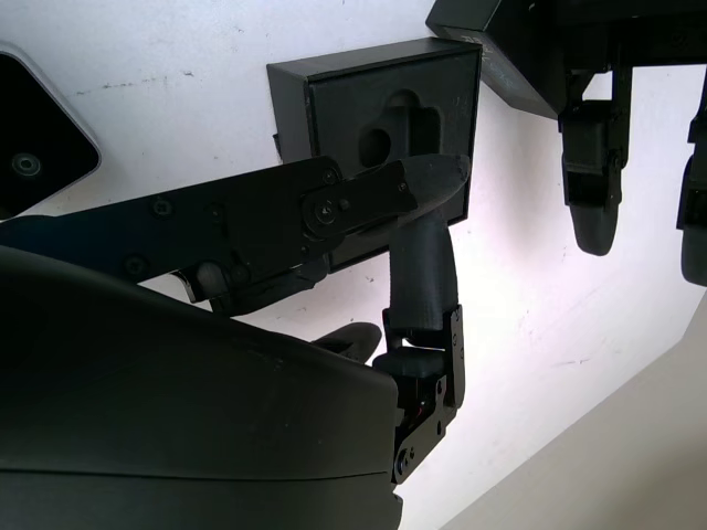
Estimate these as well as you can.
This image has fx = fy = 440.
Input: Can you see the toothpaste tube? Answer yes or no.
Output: No
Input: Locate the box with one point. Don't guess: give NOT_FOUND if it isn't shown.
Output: (381, 133)
